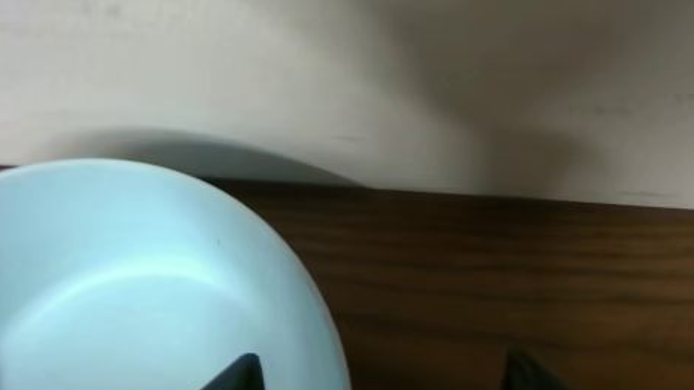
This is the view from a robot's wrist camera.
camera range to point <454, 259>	16 cm
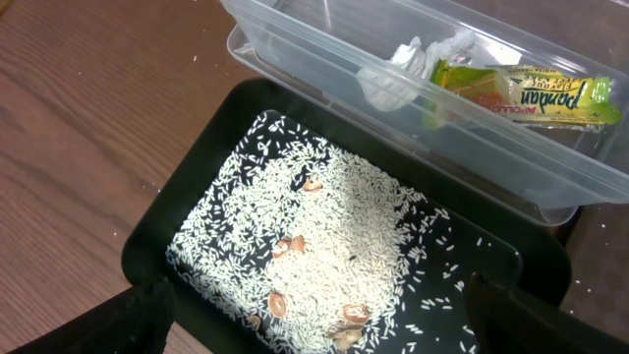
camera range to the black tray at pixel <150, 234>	25 cm
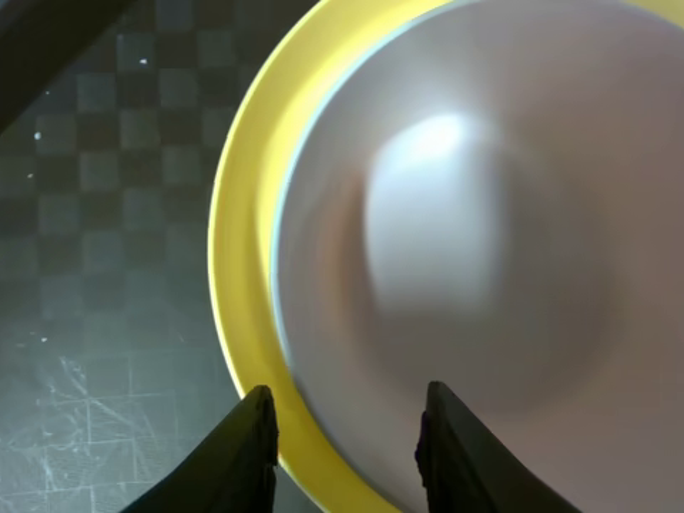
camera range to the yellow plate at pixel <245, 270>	12 cm
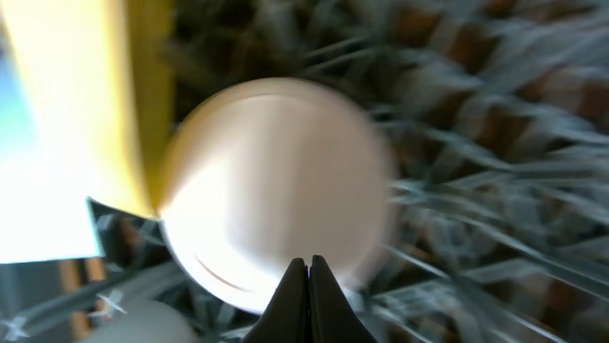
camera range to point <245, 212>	13 cm
